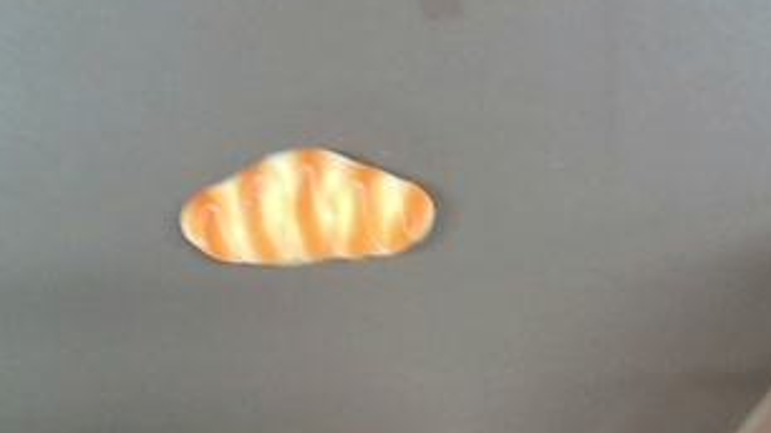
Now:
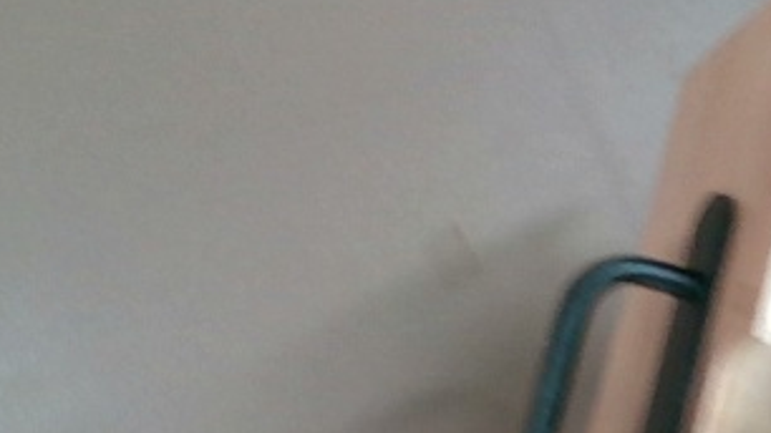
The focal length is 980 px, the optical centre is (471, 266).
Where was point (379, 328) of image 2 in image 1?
[352, 28]
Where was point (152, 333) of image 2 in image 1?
out of view
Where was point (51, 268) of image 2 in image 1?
out of view
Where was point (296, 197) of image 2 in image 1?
out of view
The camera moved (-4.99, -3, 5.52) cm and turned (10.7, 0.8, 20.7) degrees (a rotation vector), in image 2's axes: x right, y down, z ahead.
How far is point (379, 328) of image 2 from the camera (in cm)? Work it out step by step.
Same point in image 1: (352, 28)
Lens distortion: small
Without the rotation = (352, 28) rotated by (-10.7, -0.8, -20.7) degrees = (299, 269)
Shift in x = 299 - 379 = -80 px
Pixels from centre = 299 - 471 = -172 px
Depth = (focal length * move right - pixels from centre * move ahead) / shift = (980 * (-4.99) - (-172) * 5.52) / (-80) = (-4890.2 - (-949.44)) / (-80) = -3940.76 / (-80) = 49.3 cm
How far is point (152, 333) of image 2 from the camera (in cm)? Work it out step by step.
Same point in image 1: out of view, so can't triangulate
Estimated depth ~ 49.1 cm
